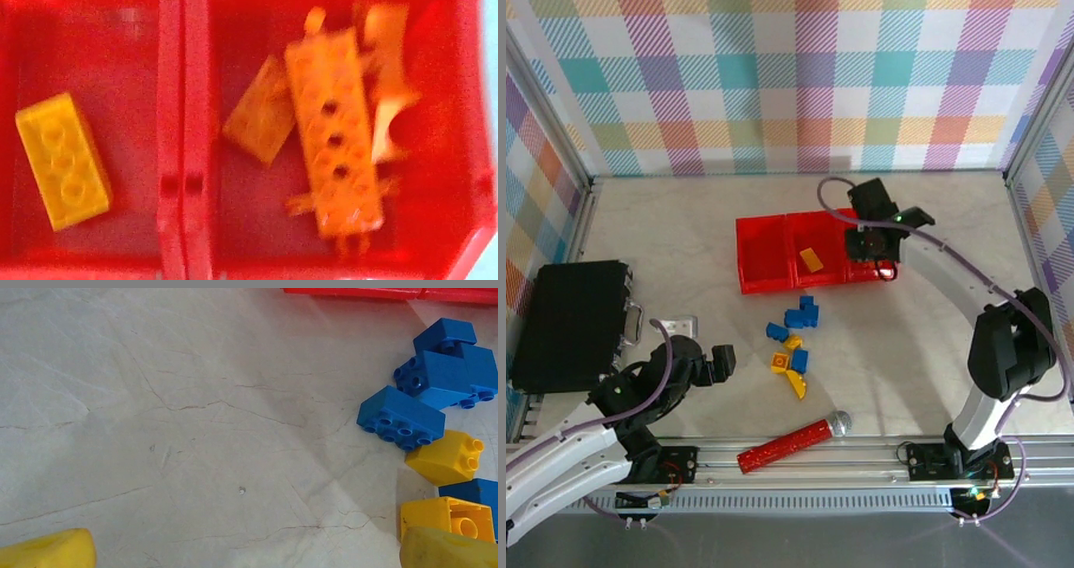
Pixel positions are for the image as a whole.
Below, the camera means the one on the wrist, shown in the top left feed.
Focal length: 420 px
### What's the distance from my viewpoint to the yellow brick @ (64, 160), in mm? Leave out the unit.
222

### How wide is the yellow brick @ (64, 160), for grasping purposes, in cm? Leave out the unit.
3

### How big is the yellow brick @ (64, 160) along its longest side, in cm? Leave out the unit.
7

